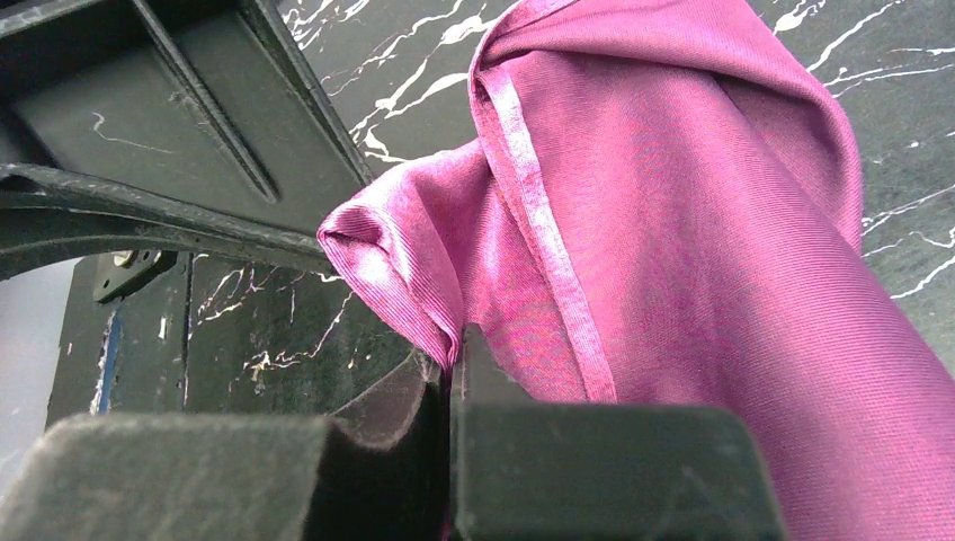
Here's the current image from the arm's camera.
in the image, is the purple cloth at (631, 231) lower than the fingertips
no
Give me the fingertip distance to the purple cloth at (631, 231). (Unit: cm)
6.1 centimetres
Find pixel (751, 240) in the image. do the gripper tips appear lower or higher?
lower
